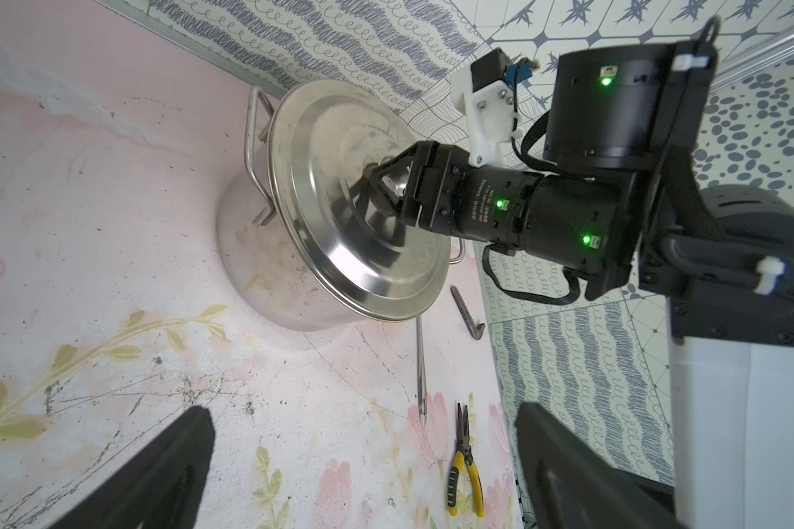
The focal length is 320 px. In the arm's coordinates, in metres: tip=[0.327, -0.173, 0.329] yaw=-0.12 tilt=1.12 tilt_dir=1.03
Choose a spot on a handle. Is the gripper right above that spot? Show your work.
Handle: pixel (248, 155)
Spot straight below the gripper: (157, 425)
Gap right in the image ≈ -0.017 m (as if seen from straight overhead; perspective puts the point's pixel right of the landing spot)
Gap up in the image ≈ 0.174 m
Image right, in the arm's axes = (cos(yaw), sin(yaw)) = (cos(-0.12), sin(-0.12)) = (0.993, -0.120)
Image up, in the arm's axes = (-sin(yaw), cos(yaw)) = (0.120, 0.993)
Move = gap right × image right + gap up × image up = -0.017 × (0.993, -0.120) + 0.174 × (0.120, 0.993) = (0.004, 0.175) m
Target = tip + move = (0.327, -0.173) + (0.004, 0.175) = (0.331, 0.002) m
Distance to move = √(0.004² + 0.175²) = 0.175 m
Lined up (within 0.02 m)? 0.175 ≥ 0.02, so no
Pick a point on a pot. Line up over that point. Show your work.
Pot: pixel (327, 264)
Spot straight below the gripper: (157, 425)
Gap right in the image ≈ 0.069 m
Gap up in the image ≈ 0.117 m
Image right, in the arm's axes = (cos(yaw), sin(yaw)) = (cos(-0.12), sin(-0.12)) = (0.993, -0.120)
Image up, in the arm's axes = (-sin(yaw), cos(yaw)) = (0.120, 0.993)
Move = gap right × image right + gap up × image up = 0.069 × (0.993, -0.120) + 0.117 × (0.120, 0.993) = (0.083, 0.108) m
Target = tip + move = (0.327, -0.173) + (0.083, 0.108) = (0.410, -0.065) m
Distance to move = √(0.083² + 0.108²) = 0.136 m
Already lined up (within 0.02 m)? 0.136 ≥ 0.02, so no
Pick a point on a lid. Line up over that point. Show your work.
Lid: pixel (380, 264)
Spot straight below the gripper: (157, 425)
Gap right in the image ≈ 0.128 m
Gap up in the image ≈ 0.131 m
Image right, in the arm's axes = (cos(yaw), sin(yaw)) = (cos(-0.12), sin(-0.12)) = (0.993, -0.120)
Image up, in the arm's axes = (-sin(yaw), cos(yaw)) = (0.120, 0.993)
Move = gap right × image right + gap up × image up = 0.128 × (0.993, -0.120) + 0.131 × (0.120, 0.993) = (0.143, 0.115) m
Target = tip + move = (0.327, -0.173) + (0.143, 0.115) = (0.470, -0.058) m
Distance to move = √(0.143² + 0.115²) = 0.184 m
Already lined up (within 0.02 m)? 0.184 ≥ 0.02, so no
